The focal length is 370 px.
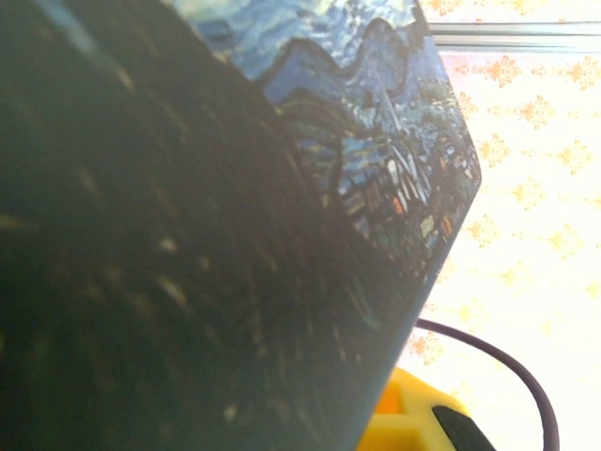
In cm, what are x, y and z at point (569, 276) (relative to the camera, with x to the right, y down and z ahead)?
(44.2, 8.1, 59.1)

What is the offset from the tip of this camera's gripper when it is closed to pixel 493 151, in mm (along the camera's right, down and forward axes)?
(342, -164, 544)

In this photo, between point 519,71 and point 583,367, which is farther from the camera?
point 519,71

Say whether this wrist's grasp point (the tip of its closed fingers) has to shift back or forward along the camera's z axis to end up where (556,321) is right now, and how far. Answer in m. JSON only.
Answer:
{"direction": "forward", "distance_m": 0.496}

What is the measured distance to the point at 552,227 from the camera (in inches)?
23.78

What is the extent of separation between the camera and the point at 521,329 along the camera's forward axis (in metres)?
0.601

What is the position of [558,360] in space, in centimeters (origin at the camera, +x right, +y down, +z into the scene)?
(41.9, 21.4, 58.4)

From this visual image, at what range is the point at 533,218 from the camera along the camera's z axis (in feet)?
2.008

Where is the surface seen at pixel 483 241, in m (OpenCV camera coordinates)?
(0.320, 0.025, 0.627)

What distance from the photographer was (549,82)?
624mm

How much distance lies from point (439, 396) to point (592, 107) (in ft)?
2.454

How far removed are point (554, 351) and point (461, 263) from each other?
0.195 m

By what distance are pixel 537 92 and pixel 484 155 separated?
0.451 feet

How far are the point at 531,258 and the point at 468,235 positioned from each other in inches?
4.15

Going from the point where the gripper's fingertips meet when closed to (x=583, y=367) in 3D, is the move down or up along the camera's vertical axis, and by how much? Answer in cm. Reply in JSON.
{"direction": "down", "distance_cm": 18.7}

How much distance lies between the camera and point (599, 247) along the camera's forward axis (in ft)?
1.916

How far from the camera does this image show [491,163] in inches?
25.05

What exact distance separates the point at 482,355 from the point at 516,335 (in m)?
0.064

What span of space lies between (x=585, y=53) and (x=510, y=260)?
368 mm

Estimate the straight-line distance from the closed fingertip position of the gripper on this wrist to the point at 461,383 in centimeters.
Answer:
62.4

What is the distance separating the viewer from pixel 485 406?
1.980 feet

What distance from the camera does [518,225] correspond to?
2.023 ft

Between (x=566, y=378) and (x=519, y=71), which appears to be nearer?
(x=566, y=378)

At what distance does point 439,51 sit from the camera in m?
0.662
